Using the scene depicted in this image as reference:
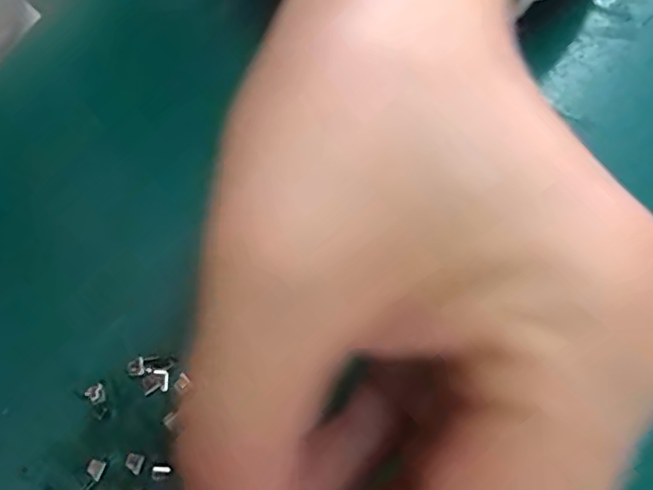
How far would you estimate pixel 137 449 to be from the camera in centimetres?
16.6

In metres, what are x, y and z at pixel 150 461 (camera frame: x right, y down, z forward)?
(-0.052, 0.063, 0.164)

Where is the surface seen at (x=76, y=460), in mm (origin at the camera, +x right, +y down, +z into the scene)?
(-74, 63, 163)

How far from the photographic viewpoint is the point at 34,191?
0.189 meters

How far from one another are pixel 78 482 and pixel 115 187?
93 mm

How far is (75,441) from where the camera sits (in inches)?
6.49

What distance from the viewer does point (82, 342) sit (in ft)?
0.572

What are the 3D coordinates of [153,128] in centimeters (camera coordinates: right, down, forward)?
(-5.9, -3.8, 19.9)

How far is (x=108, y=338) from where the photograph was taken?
0.176m

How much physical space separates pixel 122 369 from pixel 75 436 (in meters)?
0.024

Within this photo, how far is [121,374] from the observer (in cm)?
17.2

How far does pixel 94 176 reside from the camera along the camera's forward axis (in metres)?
0.193

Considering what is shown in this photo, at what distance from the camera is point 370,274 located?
8.6 centimetres

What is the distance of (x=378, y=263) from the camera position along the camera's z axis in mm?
86
